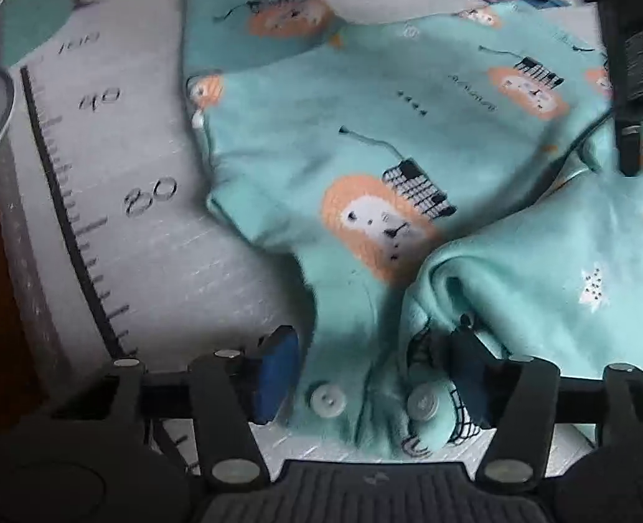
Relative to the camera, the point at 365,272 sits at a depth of 8.1 inches.
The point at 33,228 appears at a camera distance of 8.4 inches.
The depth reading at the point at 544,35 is 15.5 inches.
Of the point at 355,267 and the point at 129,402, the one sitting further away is the point at 355,267.
